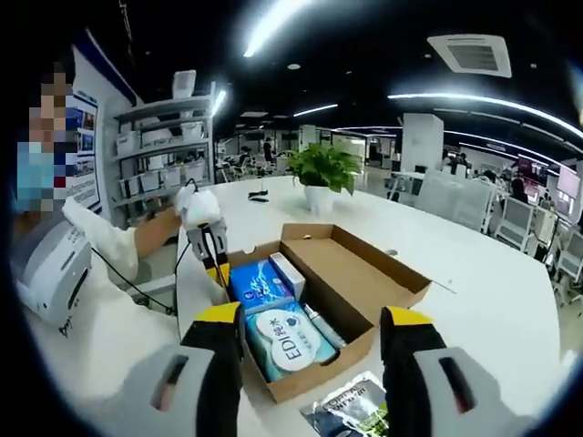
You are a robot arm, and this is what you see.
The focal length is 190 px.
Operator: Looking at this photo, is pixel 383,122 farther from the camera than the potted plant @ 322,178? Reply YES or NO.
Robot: YES
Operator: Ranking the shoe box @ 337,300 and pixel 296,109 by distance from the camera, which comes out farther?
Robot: pixel 296,109
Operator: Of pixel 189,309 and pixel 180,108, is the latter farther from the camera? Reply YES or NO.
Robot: YES
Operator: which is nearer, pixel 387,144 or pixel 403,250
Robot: pixel 403,250
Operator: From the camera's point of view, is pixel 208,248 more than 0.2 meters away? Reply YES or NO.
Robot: YES
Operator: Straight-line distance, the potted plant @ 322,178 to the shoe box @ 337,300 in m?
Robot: 0.617
